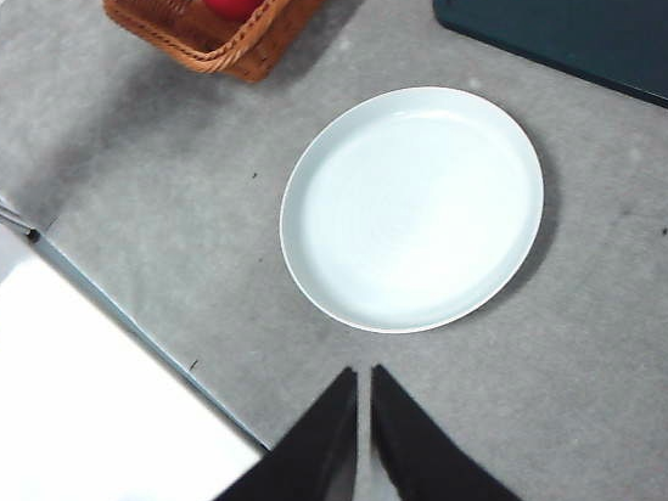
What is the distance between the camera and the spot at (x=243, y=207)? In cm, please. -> 44.9cm
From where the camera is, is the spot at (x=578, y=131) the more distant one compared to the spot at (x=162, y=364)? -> no
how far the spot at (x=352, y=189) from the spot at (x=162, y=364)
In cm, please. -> 19.6cm
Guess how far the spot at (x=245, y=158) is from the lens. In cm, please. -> 46.7cm
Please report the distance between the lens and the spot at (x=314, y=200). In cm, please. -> 41.9cm
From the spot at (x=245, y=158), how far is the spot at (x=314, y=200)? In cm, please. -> 8.7cm
